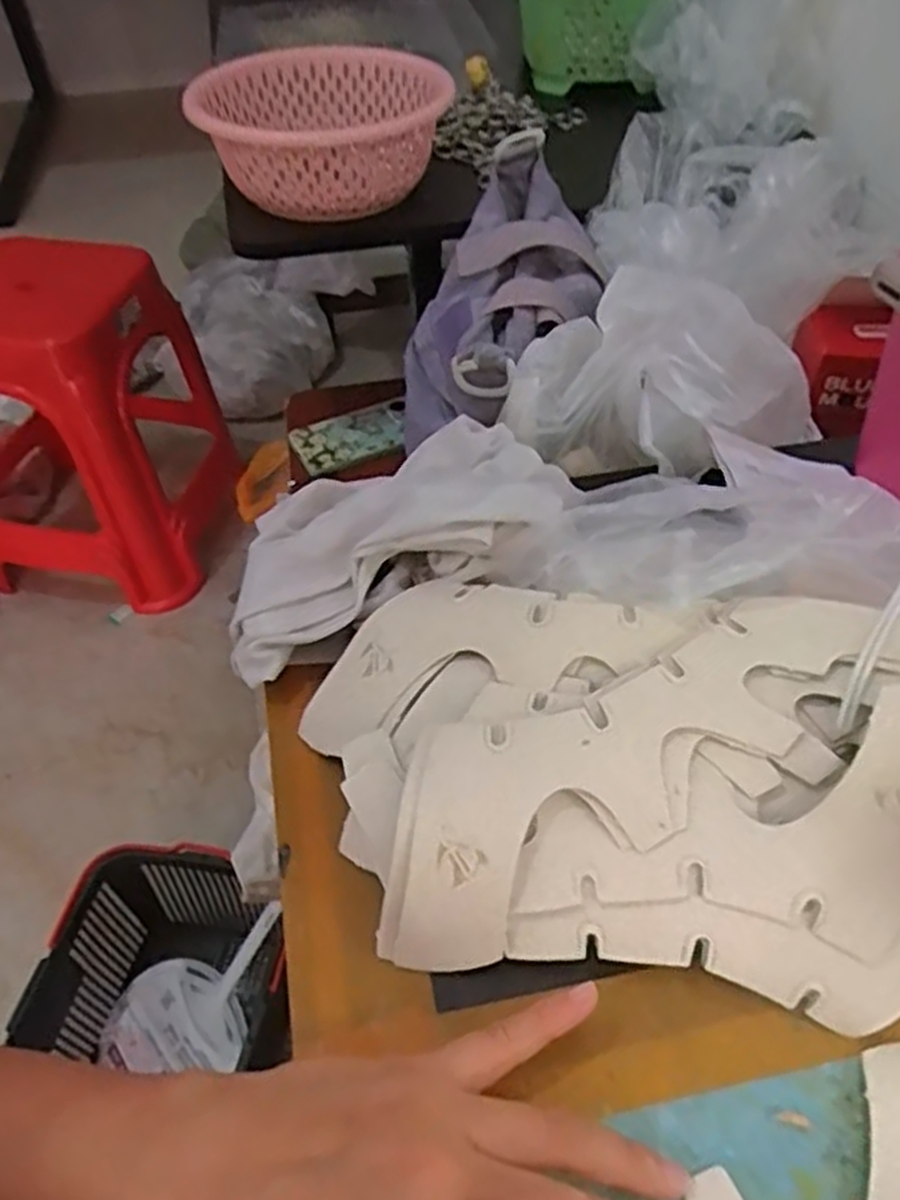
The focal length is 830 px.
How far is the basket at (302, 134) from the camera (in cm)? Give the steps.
Opposite edges: (182, 97), (455, 97)
Physical span ≈ 24.7 cm
Apparent span = 455 − 182 = 273 px
Distance = focal length × physical span ÷ apparent span = 830 × 24.7 ÷ 273 = 75.1 cm
